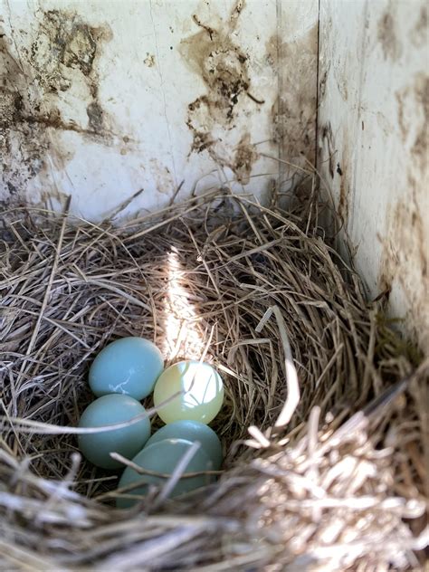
From where the picture was taken, the blue-green egg at [165, 466] is about 17.5 cm away.
The physical length of the blue-green egg at [165, 466] comes to roughly 1.9 cm.
